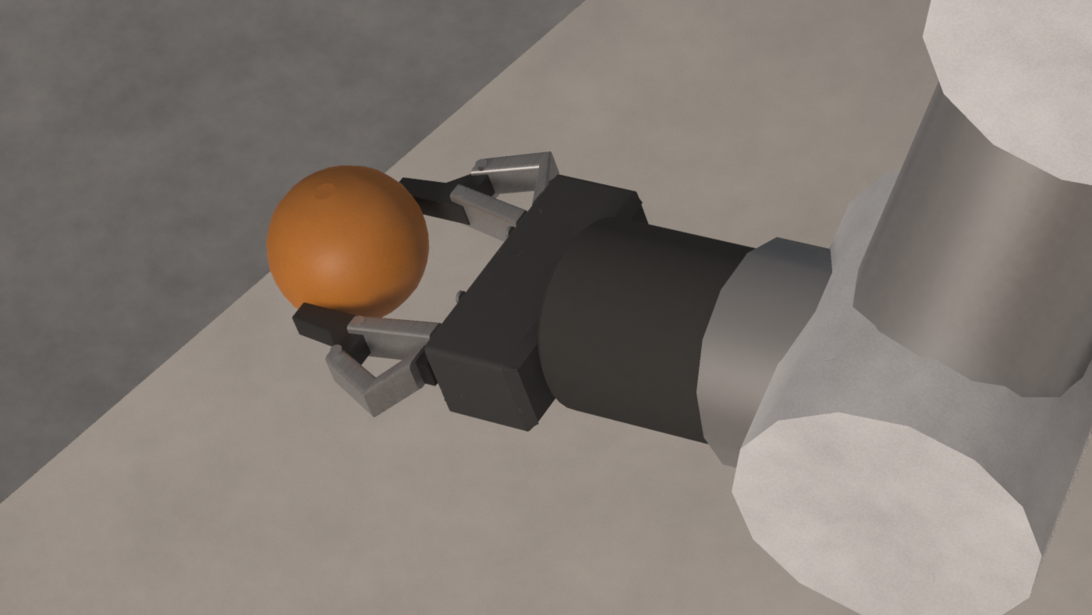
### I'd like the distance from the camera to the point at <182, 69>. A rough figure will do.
Roughly 11 feet

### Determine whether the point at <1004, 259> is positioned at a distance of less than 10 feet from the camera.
Yes

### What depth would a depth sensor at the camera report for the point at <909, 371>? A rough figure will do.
Roughly 5 feet

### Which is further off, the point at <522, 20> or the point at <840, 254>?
The point at <522, 20>

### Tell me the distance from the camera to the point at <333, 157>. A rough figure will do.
Roughly 11 feet

